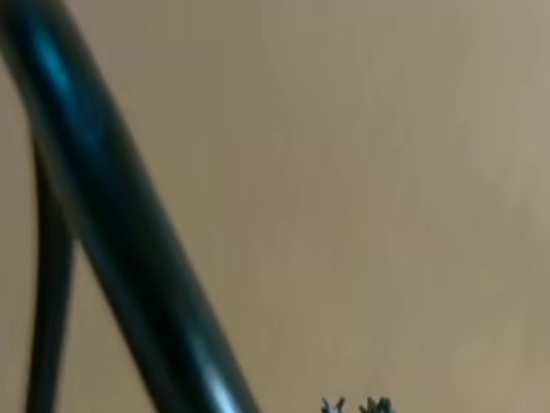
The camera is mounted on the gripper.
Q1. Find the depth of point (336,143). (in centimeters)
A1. 18.2 centimeters.

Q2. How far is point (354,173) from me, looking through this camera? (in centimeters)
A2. 18.2 centimeters.

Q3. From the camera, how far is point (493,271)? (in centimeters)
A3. 17.9 centimeters.

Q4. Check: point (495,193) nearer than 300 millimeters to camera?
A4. Yes.

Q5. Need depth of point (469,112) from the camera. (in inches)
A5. 6.9 inches.

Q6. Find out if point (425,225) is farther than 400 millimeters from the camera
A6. No.

